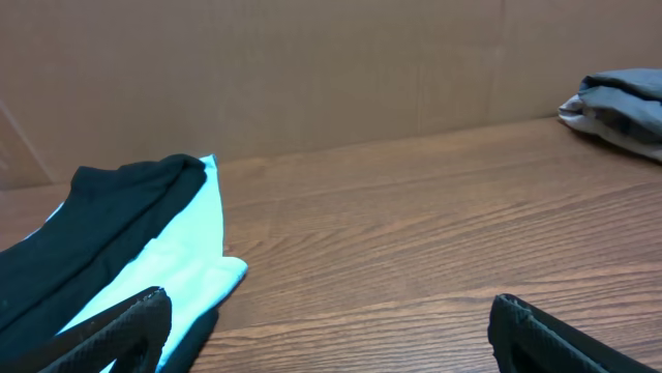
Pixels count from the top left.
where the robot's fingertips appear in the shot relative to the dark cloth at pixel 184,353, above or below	Above.
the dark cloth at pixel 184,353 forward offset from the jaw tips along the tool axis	111 mm.
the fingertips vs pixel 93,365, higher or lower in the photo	Higher.
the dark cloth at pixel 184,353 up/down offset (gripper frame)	Down 166 mm.
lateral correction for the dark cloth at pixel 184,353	Left.
